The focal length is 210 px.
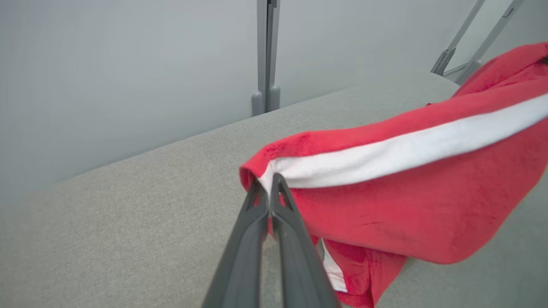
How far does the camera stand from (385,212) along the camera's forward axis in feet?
0.542

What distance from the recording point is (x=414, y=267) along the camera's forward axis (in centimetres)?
24.9

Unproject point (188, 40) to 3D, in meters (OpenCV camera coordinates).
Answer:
(-0.182, -0.235, 0.450)

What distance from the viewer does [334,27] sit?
24.48 inches

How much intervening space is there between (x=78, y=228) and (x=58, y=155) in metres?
0.330

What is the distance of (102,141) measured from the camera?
19.92 inches

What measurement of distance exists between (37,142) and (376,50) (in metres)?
1.020

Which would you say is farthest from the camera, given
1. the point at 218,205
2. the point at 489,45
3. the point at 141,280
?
the point at 489,45

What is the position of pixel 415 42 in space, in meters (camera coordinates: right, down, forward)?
(0.589, -0.442, 0.845)

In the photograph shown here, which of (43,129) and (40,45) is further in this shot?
(43,129)

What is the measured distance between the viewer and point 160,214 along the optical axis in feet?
0.924

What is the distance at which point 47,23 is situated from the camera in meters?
0.313

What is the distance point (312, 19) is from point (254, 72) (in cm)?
21.6

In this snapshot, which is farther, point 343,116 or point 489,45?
point 489,45

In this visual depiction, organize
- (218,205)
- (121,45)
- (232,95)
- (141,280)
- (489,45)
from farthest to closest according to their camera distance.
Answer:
(489,45), (232,95), (121,45), (218,205), (141,280)

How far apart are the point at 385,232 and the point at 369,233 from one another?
0.015 metres

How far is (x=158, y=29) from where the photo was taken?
16.02 inches

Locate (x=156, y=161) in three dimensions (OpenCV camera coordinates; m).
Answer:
(-0.190, 0.021, 0.345)

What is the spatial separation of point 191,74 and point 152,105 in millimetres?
122

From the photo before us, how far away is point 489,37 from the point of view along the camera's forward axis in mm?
834

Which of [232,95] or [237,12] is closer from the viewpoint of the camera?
[237,12]

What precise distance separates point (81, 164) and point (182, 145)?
1.172 ft

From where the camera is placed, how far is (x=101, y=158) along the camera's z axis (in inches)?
21.14
